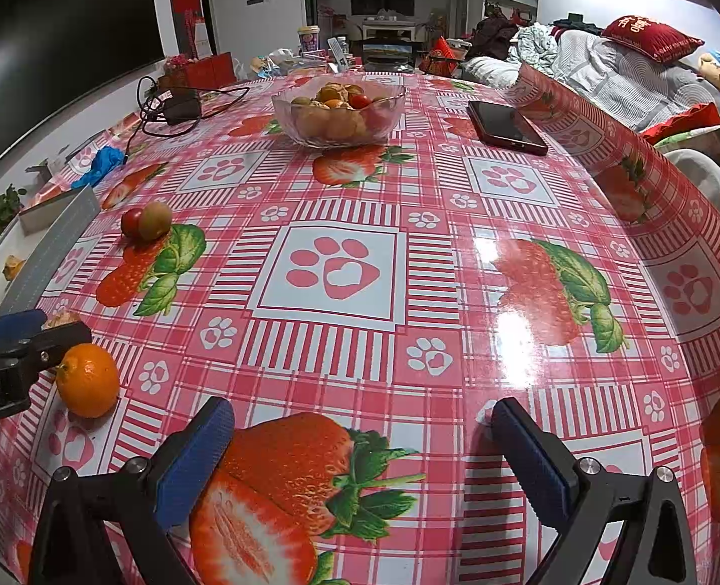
depth check: the surface at x=483, y=324 beyond the surface at x=579, y=117? Nope.
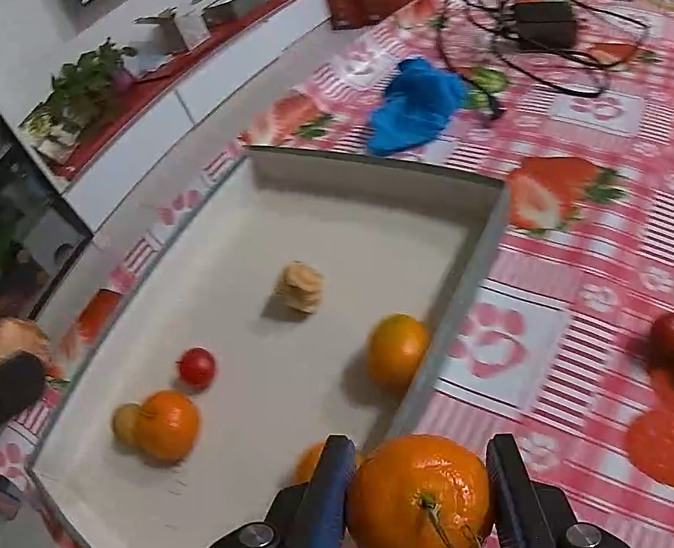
depth check: the surface at x=382, y=137 beyond the surface at x=203, y=541? Yep.
